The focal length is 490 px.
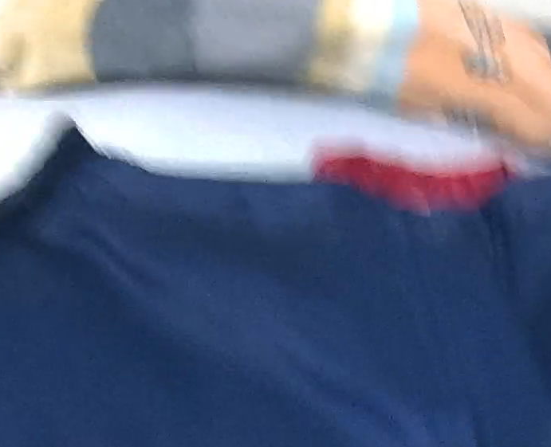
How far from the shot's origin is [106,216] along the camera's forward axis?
10.05 inches

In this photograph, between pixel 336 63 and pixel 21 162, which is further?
pixel 336 63

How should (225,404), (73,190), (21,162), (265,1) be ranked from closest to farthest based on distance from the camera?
(225,404) < (73,190) < (21,162) < (265,1)

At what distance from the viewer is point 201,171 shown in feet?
1.033

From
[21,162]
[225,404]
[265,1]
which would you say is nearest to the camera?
[225,404]

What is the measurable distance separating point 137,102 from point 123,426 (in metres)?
0.364

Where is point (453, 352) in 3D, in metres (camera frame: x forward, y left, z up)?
(0.190, -0.075, -0.051)

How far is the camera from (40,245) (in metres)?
0.243

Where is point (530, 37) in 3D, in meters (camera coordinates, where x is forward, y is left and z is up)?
(0.462, -0.275, 0.220)

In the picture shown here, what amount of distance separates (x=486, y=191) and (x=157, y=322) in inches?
9.50

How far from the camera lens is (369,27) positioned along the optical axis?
1.415 ft

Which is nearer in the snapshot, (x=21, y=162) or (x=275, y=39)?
(x=21, y=162)

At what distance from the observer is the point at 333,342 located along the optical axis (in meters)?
0.188

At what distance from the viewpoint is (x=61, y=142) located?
0.281 meters

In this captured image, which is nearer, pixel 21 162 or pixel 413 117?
pixel 21 162

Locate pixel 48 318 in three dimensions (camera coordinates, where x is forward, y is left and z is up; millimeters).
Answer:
(196, 100, -38)

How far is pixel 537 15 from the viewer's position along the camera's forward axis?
85.8cm

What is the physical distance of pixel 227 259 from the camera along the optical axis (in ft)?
0.739

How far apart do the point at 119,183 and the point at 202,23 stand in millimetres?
229

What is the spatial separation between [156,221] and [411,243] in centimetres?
13.8

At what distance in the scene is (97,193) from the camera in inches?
10.76

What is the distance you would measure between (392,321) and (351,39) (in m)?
0.319
